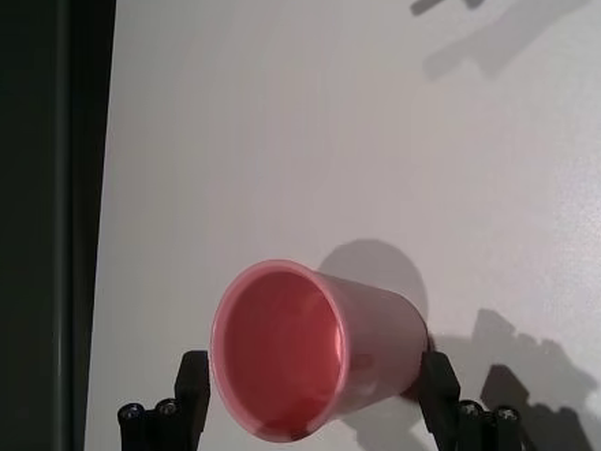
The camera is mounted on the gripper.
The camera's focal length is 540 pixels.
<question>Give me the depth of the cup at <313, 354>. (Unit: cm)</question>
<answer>approximately 24.5 cm</answer>
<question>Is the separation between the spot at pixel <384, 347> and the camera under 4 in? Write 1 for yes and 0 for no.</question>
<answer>0</answer>
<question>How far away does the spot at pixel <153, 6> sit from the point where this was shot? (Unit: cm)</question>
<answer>approximately 43.6 cm</answer>
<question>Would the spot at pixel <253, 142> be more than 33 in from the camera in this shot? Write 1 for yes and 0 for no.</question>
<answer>0</answer>
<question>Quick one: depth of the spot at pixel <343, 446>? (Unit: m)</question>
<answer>approximately 0.265 m</answer>
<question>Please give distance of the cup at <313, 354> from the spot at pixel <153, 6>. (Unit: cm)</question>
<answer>approximately 33.2 cm</answer>
